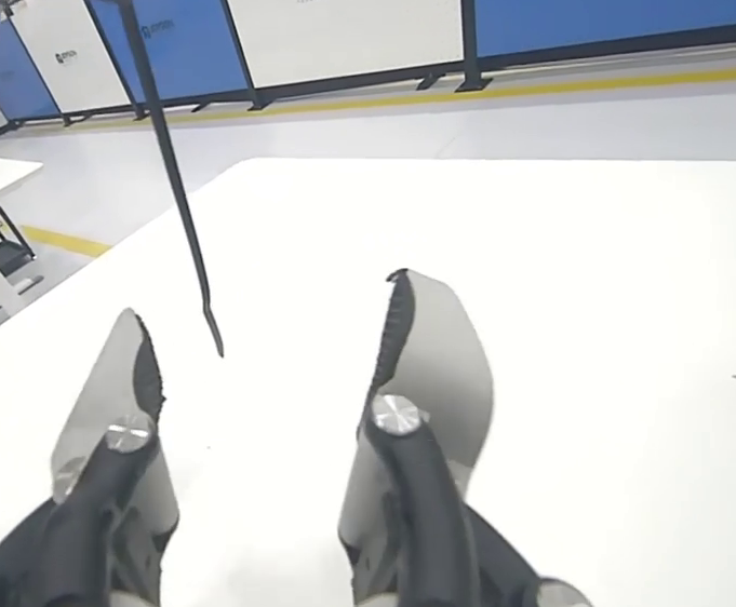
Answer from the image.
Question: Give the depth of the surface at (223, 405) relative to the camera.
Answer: The surface at (223, 405) sits about 0.31 meters away.

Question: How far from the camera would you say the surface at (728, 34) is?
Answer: Its depth is about 2.05 meters.

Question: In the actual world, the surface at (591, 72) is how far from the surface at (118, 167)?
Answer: About 2.39 meters.

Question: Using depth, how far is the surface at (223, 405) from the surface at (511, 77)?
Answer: Roughly 2.45 meters.

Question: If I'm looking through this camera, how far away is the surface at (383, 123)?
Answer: About 2.31 meters.

